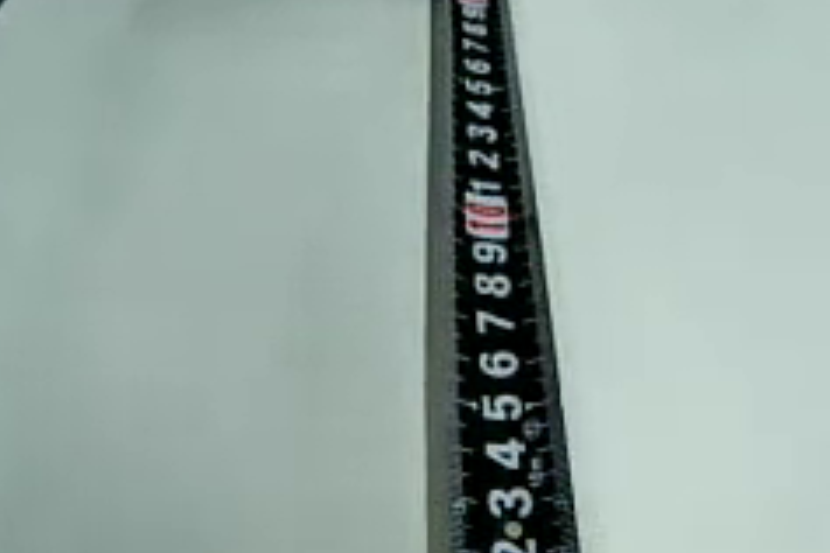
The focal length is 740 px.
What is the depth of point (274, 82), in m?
0.219
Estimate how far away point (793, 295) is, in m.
0.181
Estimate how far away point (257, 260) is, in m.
0.177
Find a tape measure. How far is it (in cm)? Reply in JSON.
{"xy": [513, 537], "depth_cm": 13.0}
